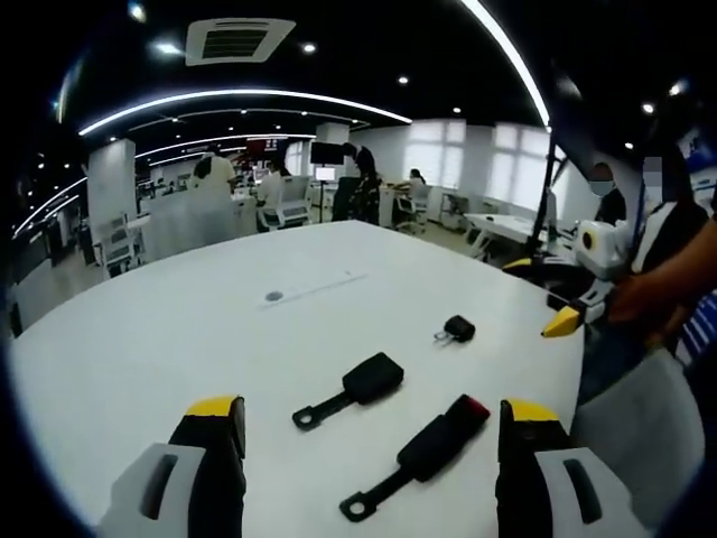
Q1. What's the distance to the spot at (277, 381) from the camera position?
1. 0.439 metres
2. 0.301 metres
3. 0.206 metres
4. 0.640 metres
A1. 2

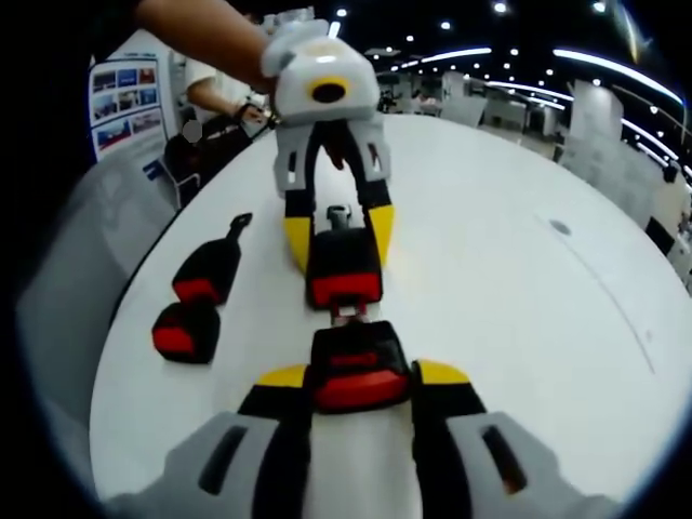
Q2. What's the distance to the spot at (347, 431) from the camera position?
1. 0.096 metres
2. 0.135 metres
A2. 1

